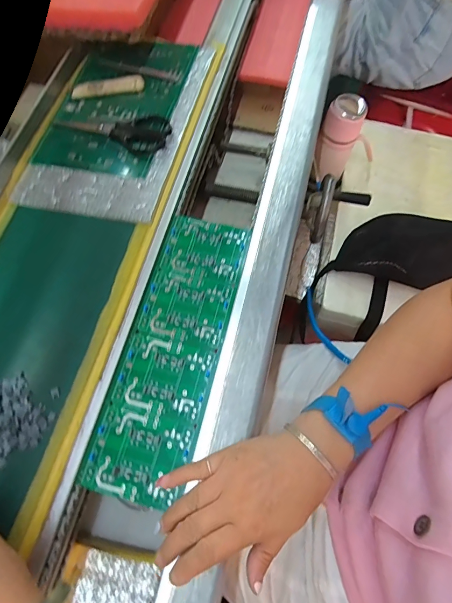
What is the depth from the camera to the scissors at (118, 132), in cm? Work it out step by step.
Edge pixels: (57, 126), (168, 120)
Real size parallel to the image plane ~ 13.9 cm
Size in pixels = sqrt((168 - 57)**2 + (126 - 120)**2) = 111 px
Focal length ~ 360 px
Distance from the camera = focal length * real size / size in pixels = 360 * 13.9 / 111 = 45.1 cm
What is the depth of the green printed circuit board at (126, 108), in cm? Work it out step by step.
Edge pixels: (31, 162), (197, 48)
Real size parallel to the image plane ~ 26.6 cm
Size in pixels = sqrt((197 - 31)**2 + (162 - 48)**2) = 201 px
Distance from the camera = focal length * real size / size in pixels = 360 * 26.6 / 201 = 47.6 cm
